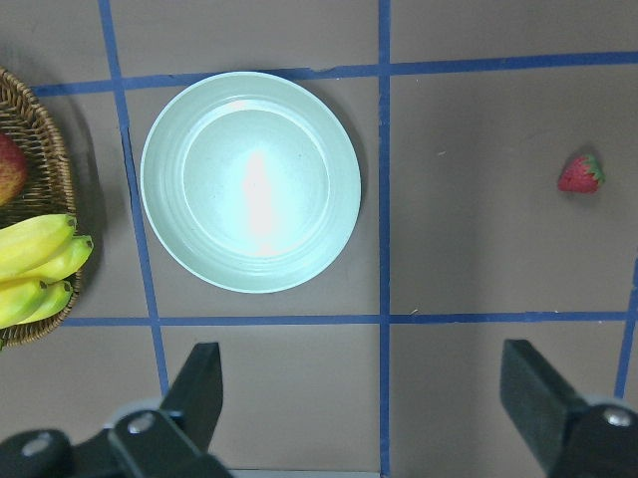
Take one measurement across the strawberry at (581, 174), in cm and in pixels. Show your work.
Actual span ~ 3.2 cm
Edges: (581, 156), (581, 192)
Span in the image = 192 - 156 = 36 px
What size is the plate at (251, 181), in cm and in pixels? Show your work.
Actual span ~ 19.6 cm
Edges: (250, 72), (250, 292)
Span in the image = 292 - 72 = 220 px
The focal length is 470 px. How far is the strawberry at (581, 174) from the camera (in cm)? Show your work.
Depth = focal length * actual span / span in the image = 470 * 3.2 / 36 = 41.8 cm
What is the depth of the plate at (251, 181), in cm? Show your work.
Depth = focal length * actual span / span in the image = 470 * 19.6 / 220 = 41.9 cm
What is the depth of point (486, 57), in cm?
39.2
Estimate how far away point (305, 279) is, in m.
0.433
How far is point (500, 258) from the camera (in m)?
0.441
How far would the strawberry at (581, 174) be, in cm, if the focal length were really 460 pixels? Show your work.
Depth = focal length * actual span / span in the image = 460 * 3.2 / 36 = 40.9 cm
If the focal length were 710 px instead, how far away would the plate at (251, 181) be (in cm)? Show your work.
Depth = focal length * actual span / span in the image = 710 * 19.6 / 220 = 63.3 cm
